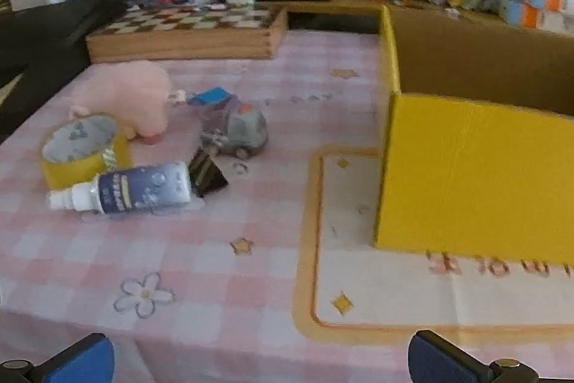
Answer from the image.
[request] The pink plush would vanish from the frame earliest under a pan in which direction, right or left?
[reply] right
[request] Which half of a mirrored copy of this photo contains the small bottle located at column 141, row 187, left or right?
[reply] right
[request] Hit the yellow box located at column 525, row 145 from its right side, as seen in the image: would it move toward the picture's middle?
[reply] yes
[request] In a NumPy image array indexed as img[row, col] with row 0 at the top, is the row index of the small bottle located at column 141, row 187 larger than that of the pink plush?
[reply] yes
